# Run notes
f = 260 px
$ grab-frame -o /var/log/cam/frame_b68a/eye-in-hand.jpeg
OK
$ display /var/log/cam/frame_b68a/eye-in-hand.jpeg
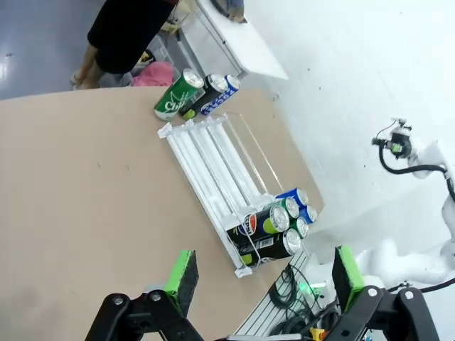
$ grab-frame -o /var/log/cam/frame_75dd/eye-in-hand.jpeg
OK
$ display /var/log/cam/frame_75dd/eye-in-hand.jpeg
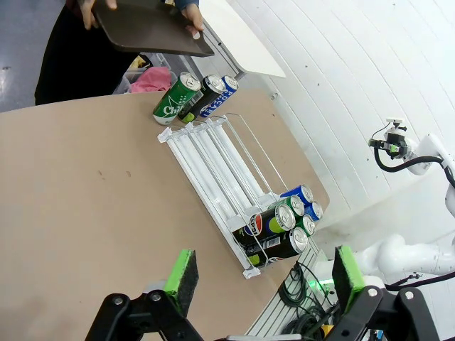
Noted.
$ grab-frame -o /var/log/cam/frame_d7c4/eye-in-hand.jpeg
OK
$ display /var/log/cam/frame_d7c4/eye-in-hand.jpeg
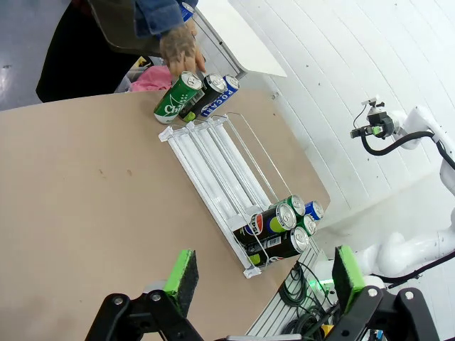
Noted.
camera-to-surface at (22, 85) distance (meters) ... 1.146
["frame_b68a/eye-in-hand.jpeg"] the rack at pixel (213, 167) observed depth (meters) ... 0.635
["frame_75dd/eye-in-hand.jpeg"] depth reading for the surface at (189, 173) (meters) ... 0.560
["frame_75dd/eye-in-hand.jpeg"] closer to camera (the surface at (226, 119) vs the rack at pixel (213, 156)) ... rack at pixel (213, 156)
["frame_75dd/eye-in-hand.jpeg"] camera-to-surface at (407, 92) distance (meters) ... 1.318
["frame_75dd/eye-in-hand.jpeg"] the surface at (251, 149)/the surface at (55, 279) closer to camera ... surface at (55, 279)
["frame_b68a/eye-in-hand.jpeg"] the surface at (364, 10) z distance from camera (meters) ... 1.294
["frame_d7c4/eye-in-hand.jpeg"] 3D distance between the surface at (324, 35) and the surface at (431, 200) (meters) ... 1.385
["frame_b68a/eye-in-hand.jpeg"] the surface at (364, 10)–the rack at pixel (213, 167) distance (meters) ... 1.573
